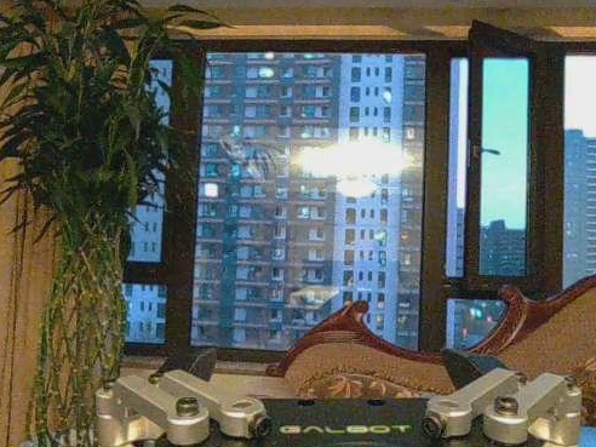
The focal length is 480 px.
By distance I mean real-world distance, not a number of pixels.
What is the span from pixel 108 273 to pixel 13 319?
0.811 m

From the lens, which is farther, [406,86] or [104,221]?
[406,86]

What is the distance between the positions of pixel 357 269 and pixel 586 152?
133.7 cm

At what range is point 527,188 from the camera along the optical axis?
96.21 inches

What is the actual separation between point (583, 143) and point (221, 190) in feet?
6.308

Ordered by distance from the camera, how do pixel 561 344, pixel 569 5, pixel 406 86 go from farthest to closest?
pixel 406 86 > pixel 569 5 > pixel 561 344

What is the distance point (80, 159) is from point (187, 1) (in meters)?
1.018

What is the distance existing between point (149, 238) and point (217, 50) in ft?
3.571

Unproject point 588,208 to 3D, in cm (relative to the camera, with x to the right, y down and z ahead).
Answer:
(150.0, -7.5, 244.1)

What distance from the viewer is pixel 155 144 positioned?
1.749 meters

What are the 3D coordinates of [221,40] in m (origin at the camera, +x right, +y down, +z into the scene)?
(-0.417, -0.988, 2.633)

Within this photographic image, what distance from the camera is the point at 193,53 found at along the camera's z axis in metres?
2.561

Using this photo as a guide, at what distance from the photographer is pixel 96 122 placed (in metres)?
1.649

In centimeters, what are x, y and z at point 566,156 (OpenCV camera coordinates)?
(139.3, -34.6, 246.7)

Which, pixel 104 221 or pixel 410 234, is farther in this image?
pixel 410 234

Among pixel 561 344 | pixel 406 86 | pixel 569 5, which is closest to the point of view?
pixel 561 344

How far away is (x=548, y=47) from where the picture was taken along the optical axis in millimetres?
2506

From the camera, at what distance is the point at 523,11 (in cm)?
228.5

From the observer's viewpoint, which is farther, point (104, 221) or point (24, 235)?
point (24, 235)

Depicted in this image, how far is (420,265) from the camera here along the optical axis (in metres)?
2.504

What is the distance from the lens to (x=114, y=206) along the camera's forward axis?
5.601ft

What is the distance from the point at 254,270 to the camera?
2.564 meters

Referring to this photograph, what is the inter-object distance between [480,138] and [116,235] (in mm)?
1697
